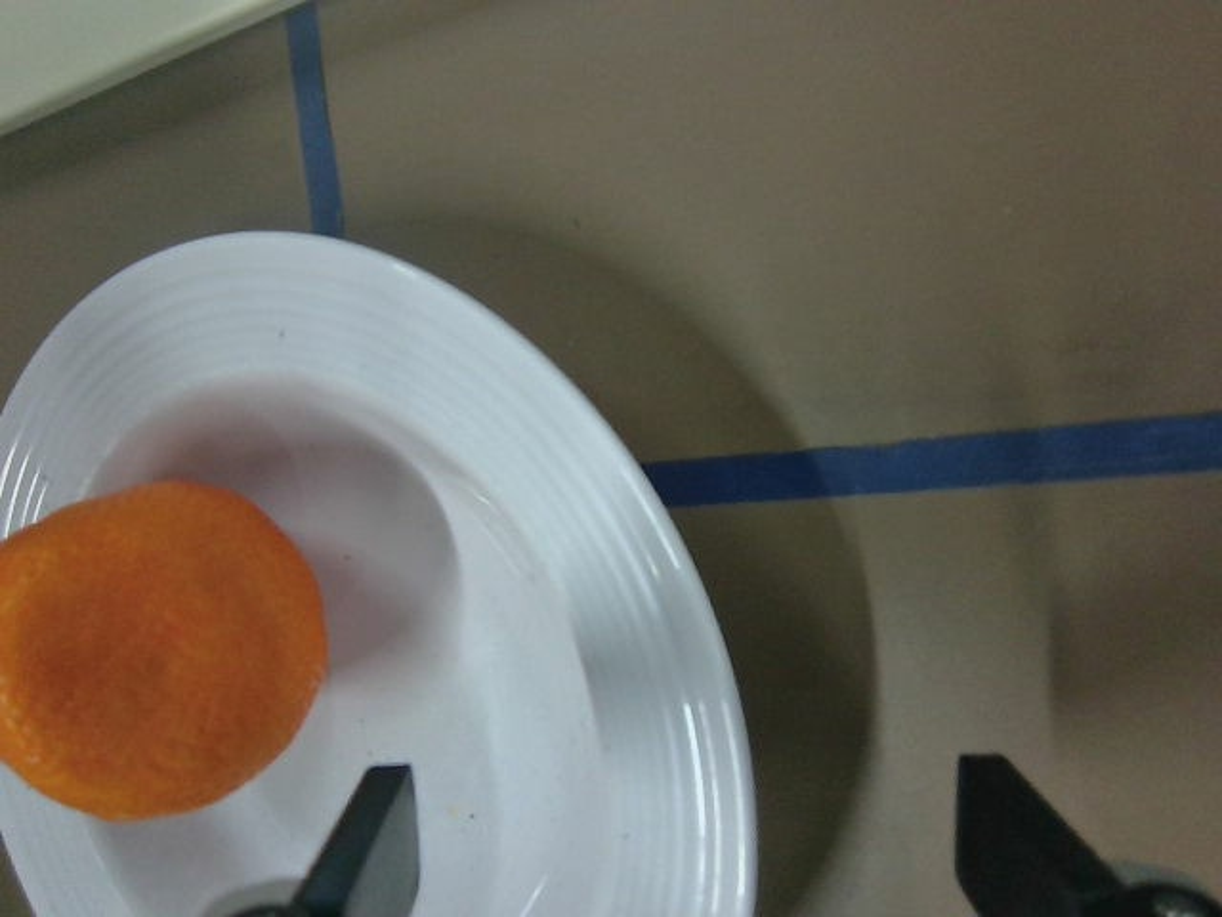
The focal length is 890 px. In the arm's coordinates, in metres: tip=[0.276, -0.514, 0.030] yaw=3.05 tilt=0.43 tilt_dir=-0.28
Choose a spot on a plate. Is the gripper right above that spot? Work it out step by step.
Plate: pixel (527, 650)
Where the gripper would land: (687, 770)
Error right in the picture ≈ -0.043 m
Error up in the picture ≈ 0.014 m
Picture right, in the arm's axes = (cos(yaw), sin(yaw)) = (cos(3.05), sin(3.05)) = (-0.996, 0.091)
Picture up, in the arm's axes = (-sin(yaw), cos(yaw)) = (-0.091, -0.996)
Move = error right * picture right + error up * picture up = -0.043 * (-0.996, 0.091) + 0.014 * (-0.091, -0.996) = (0.042, -0.018) m
Target = tip + move = (0.276, -0.514) + (0.042, -0.018) = (0.318, -0.532) m
Distance to move = sqrt(0.042^2 + (-0.018)^2) = 0.046 m
Lined up (within 0.02 m)? 0.046 >= 0.02, so no
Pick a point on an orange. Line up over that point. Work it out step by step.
Orange: pixel (163, 635)
Where the gripper would land: (687, 770)
Error right in the picture ≈ -0.095 m
Error up in the picture ≈ 0.025 m
Picture right, in the arm's axes = (cos(yaw), sin(yaw)) = (cos(3.05), sin(3.05)) = (-0.996, 0.091)
Picture up, in the arm's axes = (-sin(yaw), cos(yaw)) = (-0.091, -0.996)
Move = error right * picture right + error up * picture up = -0.095 * (-0.996, 0.091) + 0.025 * (-0.091, -0.996) = (0.092, -0.034) m
Target = tip + move = (0.276, -0.514) + (0.092, -0.034) = (0.368, -0.548) m
Distance to move = sqrt(0.092^2 + (-0.034)^2) = 0.098 m
Already lined up (within 0.02 m)? 0.098 >= 0.02, so no
